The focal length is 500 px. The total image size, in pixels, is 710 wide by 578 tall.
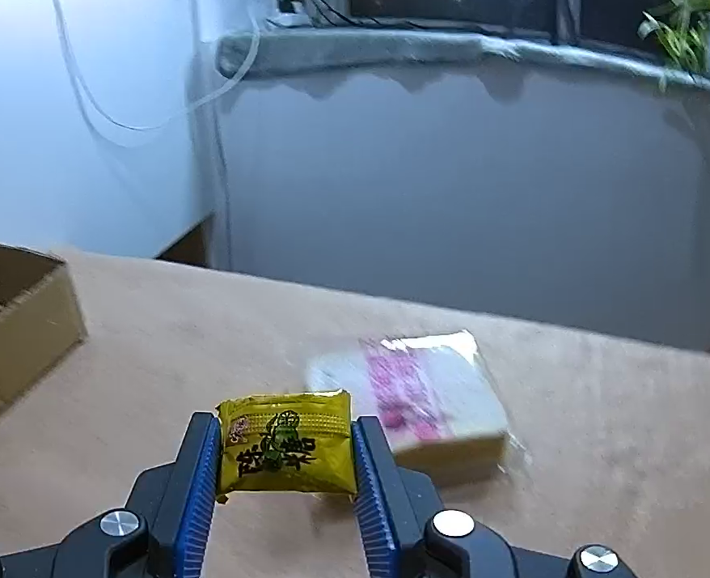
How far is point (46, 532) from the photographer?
200 millimetres

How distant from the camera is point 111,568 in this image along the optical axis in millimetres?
63

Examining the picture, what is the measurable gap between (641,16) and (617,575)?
5.188ft

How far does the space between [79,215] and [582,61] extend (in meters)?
0.734

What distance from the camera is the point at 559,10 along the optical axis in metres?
1.214

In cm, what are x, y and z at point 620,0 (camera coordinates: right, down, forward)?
(80.8, -82.5, 112.3)

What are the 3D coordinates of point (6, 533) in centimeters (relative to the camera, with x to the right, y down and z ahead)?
(-18.0, 13.1, 19.3)

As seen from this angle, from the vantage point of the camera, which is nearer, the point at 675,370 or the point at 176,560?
the point at 176,560

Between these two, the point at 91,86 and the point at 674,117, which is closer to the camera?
the point at 91,86

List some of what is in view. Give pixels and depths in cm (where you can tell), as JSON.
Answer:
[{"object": "table", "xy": [640, 520], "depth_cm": 22.2}, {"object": "clear-wrapped sandwich bread pack", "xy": [430, 399]}, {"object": "yellow snack packet", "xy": [286, 453], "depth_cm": 11.2}]

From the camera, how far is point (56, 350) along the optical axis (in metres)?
0.317

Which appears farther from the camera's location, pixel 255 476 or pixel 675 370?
pixel 675 370

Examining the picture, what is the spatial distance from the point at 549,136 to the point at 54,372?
27.51 inches

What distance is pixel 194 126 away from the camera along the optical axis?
796mm

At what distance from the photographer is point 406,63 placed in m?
0.695

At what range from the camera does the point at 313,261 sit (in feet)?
2.958

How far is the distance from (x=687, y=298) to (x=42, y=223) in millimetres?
989

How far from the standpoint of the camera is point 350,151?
2.572 feet
